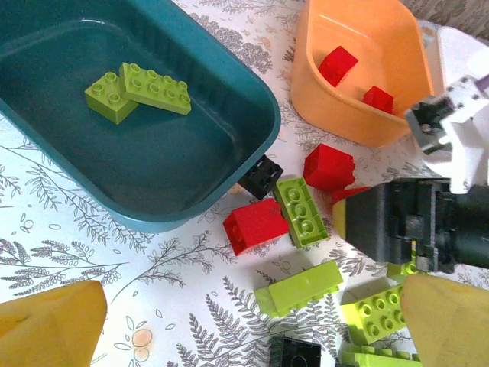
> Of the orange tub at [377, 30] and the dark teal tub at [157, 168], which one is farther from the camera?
The orange tub is the more distant one.
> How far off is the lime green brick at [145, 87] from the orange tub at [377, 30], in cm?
Looks like 37.2 centimetres.
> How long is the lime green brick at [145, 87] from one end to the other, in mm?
About 63 millimetres.
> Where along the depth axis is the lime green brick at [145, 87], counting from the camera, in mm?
It's about 257 millimetres away.
